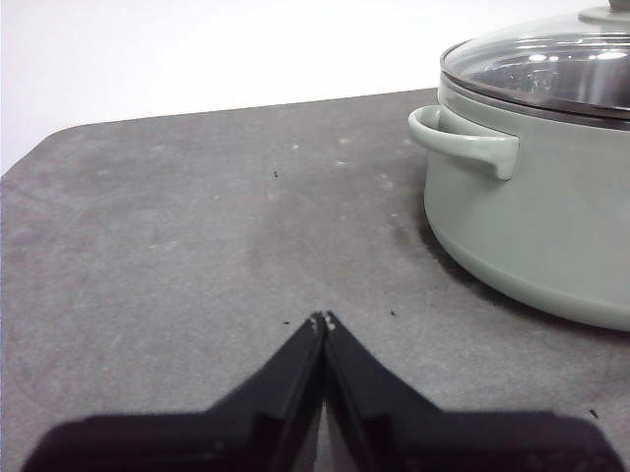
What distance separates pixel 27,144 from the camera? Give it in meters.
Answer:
about 0.697 meters
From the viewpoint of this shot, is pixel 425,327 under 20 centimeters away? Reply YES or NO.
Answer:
NO
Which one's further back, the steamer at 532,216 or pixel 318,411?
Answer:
the steamer at 532,216
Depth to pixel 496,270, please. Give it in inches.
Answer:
about 11.1 inches
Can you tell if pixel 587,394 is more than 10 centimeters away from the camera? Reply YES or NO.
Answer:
YES
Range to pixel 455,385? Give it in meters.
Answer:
about 0.253 meters
